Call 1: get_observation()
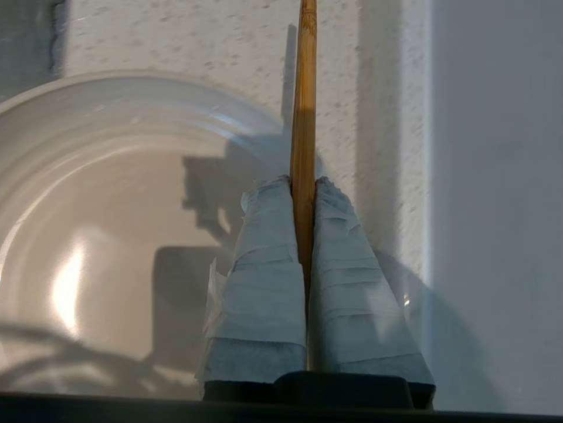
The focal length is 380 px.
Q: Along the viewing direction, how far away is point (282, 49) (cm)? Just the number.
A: 20.7
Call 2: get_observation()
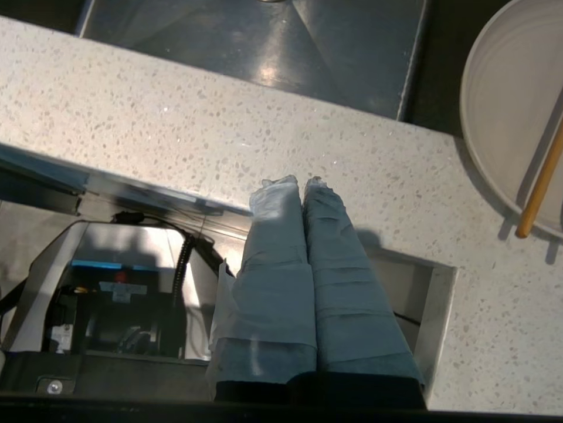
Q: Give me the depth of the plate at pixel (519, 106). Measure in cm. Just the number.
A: 31.5
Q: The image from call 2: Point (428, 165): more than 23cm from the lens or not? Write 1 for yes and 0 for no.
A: 1
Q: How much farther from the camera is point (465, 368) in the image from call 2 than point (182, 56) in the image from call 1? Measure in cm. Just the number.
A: 10.4
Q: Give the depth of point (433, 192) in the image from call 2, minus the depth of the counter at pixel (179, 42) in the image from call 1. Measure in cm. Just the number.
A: 12.2
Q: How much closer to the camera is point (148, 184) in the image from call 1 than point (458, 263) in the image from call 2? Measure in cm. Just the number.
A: 12.6
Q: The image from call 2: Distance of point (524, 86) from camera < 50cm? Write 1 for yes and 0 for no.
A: 1
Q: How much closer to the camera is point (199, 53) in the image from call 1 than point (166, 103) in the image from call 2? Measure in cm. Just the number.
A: 11.3
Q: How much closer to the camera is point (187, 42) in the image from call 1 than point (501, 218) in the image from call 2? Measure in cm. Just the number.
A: 12.1
